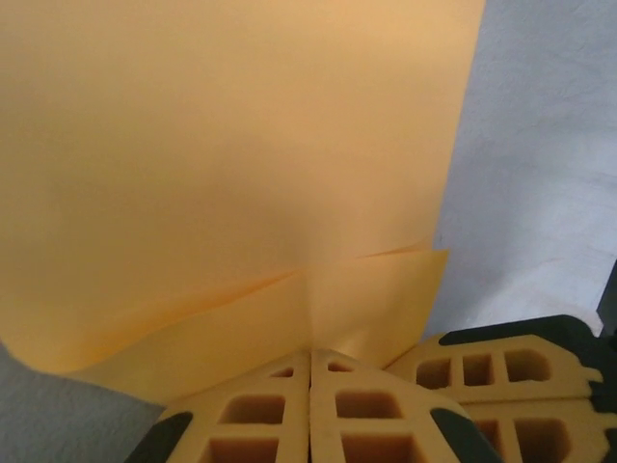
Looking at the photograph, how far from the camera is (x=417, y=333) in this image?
0.386 feet

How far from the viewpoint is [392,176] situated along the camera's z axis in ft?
0.278

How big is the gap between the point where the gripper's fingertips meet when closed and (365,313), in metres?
0.020

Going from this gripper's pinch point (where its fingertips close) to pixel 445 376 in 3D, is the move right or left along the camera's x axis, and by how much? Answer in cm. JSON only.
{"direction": "right", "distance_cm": 4.0}

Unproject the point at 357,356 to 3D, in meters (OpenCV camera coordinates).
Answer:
(0.014, 0.035, 0.102)

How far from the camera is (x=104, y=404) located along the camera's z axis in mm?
62

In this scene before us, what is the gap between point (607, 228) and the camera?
0.250 m

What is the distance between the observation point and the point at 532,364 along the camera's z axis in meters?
0.099

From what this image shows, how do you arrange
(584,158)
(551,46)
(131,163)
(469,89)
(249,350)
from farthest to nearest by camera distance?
1. (584,158)
2. (551,46)
3. (469,89)
4. (249,350)
5. (131,163)

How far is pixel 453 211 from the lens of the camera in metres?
0.116

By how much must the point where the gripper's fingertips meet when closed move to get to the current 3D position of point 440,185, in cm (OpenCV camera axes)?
(3.6, -4.6, 0.7)

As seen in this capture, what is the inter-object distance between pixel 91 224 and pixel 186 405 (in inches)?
1.46

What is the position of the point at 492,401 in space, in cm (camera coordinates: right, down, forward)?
(4.6, 4.2, 9.1)

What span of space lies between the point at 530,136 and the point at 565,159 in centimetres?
4.2

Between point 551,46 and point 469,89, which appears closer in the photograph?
point 469,89

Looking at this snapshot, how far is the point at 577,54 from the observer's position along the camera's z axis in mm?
136

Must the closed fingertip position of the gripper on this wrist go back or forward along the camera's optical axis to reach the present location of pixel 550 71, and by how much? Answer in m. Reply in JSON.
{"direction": "forward", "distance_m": 0.034}

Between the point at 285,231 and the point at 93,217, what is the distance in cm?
3.3

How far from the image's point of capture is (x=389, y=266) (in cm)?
9.6

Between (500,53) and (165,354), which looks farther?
(500,53)

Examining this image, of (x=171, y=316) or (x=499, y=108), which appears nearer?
(x=171, y=316)

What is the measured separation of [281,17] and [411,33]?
3.0 centimetres

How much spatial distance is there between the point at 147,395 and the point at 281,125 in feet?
0.168

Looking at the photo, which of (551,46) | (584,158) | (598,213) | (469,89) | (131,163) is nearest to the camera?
(131,163)

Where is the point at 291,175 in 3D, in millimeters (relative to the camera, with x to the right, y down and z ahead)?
(-2, -9, 66)

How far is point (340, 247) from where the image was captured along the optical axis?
8.2 cm

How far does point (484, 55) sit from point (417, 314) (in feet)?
0.248
